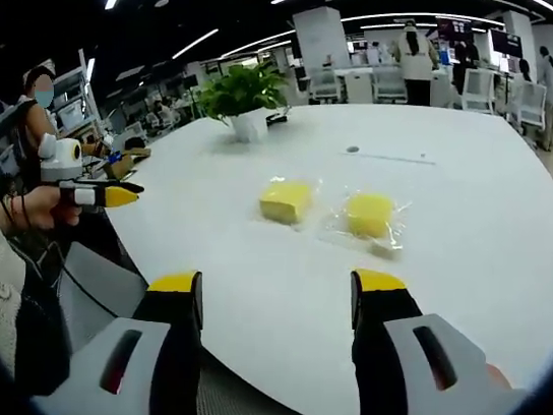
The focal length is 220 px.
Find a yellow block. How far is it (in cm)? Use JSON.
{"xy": [285, 202], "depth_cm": 40.3}
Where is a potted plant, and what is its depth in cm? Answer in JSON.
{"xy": [232, 97], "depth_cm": 77.9}
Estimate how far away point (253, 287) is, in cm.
29.9
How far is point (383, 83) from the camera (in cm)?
259.3
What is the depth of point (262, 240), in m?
0.39
